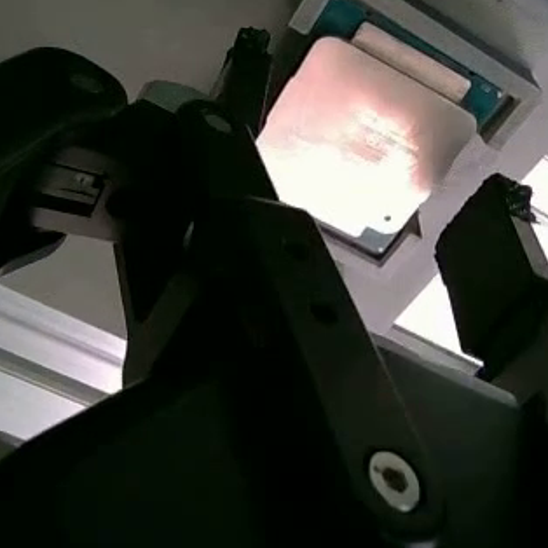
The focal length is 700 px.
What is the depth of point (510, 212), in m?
0.138
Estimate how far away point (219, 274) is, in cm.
8.9
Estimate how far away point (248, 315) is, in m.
0.081
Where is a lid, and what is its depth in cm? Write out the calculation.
Location: (365, 140)
Edge pixels: (281, 92), (430, 193)
Apparent span = √((430 − 281)² + (193 − 92)²) = 180 px
Physical span ≈ 4.3 cm
Distance from the camera = focal length × physical span / apparent span = 700 × 4.3 / 180 = 16.7 cm
